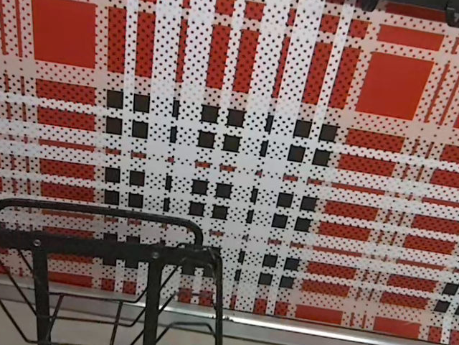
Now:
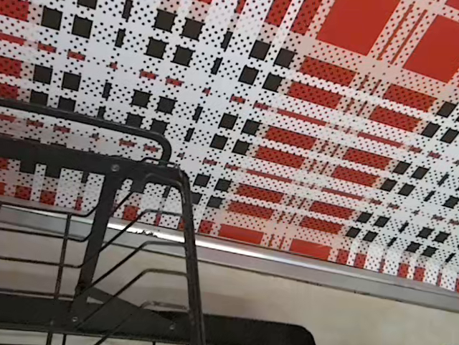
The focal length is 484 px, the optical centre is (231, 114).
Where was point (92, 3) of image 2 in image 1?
[145, 108]
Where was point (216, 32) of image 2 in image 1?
[258, 118]
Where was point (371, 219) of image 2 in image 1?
out of view
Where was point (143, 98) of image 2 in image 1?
[202, 186]
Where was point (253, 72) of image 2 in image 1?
[300, 150]
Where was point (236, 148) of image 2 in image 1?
[298, 225]
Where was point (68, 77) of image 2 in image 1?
[134, 174]
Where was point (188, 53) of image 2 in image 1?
[236, 140]
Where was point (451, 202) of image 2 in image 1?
out of view
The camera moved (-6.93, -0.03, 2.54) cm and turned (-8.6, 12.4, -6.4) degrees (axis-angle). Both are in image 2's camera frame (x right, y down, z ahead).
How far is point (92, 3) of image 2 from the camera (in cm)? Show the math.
Same point in image 1: (145, 108)
Lens distortion: small, but non-square pixels can throw off triangulation
Depth by eye ~ 49.5 cm
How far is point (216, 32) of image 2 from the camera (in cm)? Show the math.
Same point in image 1: (258, 118)
Lens distortion: small, but non-square pixels can throw off triangulation
Depth by eye ~ 52.6 cm
